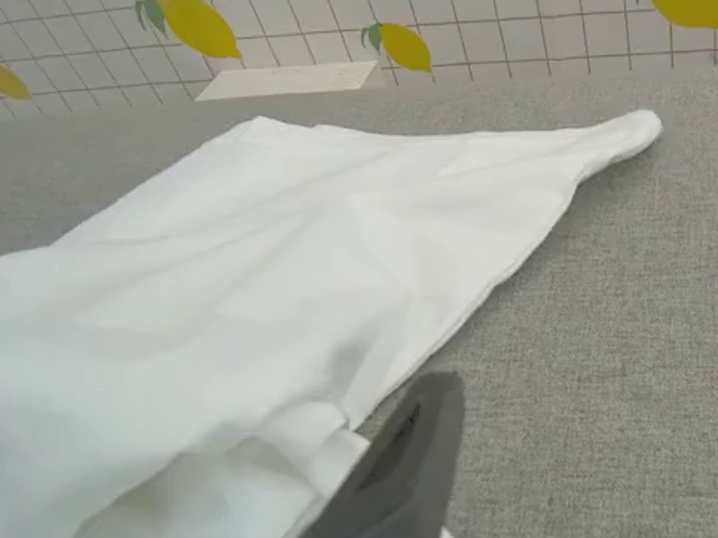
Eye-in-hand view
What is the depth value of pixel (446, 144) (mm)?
303mm
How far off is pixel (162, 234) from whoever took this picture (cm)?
30.0cm
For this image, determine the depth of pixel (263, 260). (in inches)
9.7in
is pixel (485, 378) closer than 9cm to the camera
No
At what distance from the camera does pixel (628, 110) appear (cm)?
30.6cm
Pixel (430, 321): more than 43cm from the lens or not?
No
